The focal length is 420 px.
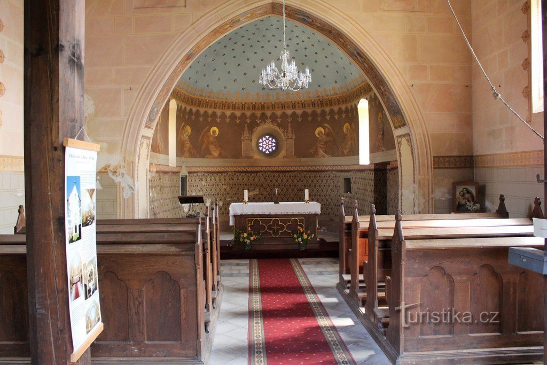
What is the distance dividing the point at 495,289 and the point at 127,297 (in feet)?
11.8

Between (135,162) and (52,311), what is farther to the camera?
(135,162)

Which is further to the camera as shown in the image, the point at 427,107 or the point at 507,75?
the point at 427,107

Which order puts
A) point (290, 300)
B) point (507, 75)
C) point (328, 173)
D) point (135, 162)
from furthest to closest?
point (328, 173), point (135, 162), point (507, 75), point (290, 300)

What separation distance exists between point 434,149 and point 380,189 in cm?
306

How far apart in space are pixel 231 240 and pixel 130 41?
19.0 feet

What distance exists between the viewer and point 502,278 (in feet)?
13.5

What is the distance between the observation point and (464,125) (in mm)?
9586

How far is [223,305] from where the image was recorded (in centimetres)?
628

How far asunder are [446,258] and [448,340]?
2.67 feet

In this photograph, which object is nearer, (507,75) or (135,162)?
(507,75)

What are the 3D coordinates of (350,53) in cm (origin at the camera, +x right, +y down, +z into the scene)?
(187, -315, 1019)

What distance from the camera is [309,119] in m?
15.5

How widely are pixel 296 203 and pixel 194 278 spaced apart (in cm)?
734

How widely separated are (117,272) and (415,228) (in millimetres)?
3429

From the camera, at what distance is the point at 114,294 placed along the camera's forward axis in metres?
4.04

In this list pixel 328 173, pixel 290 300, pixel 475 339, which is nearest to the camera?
pixel 475 339

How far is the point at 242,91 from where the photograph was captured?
15.2 m

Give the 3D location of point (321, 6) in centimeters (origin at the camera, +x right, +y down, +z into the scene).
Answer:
(110, -402, 955)

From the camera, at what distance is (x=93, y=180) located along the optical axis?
3059 millimetres

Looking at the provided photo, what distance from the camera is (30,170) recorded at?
2.77 metres

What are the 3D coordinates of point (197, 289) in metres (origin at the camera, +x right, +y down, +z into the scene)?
(-0.72, 1.02, 3.99)

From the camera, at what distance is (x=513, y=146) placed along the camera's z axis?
312 inches
